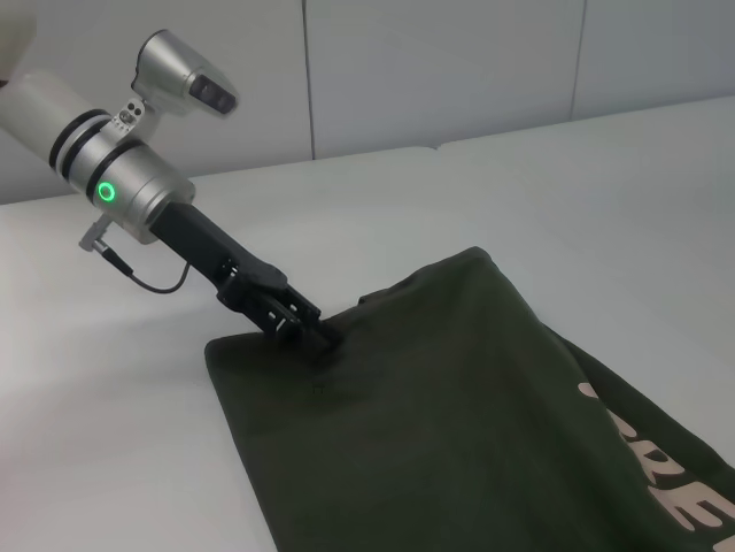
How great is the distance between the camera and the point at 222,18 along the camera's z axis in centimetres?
79.3

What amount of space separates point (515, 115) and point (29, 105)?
67.7cm

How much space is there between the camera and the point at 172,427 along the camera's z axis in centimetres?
46.5

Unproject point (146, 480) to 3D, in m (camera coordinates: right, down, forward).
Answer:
(-0.138, 0.122, 0.424)

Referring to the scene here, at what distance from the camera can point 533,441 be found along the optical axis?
447mm

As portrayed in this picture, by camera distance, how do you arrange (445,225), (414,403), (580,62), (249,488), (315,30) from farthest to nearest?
(580,62)
(315,30)
(445,225)
(414,403)
(249,488)

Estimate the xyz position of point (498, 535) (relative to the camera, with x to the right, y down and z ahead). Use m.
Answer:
(0.068, 0.141, 0.384)

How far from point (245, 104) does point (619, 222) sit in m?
0.456

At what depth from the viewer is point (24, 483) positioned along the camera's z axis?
42.4 centimetres

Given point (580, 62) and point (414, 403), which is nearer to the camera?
point (414, 403)

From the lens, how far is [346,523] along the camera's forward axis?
1.283 ft

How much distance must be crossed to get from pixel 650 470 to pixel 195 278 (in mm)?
409

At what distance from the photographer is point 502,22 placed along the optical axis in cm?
90.4

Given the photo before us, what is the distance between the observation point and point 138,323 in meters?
0.573

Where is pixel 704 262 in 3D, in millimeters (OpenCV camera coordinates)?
(301, -14, 641)

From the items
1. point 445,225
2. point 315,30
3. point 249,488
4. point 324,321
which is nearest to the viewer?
point 249,488

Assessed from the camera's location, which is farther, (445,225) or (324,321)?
(445,225)

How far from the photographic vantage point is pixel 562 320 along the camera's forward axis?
564mm

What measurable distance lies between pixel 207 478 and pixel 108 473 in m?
0.062

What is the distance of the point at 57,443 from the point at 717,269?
0.553 m

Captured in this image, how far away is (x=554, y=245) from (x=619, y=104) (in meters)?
0.459

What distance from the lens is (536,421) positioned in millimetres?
462
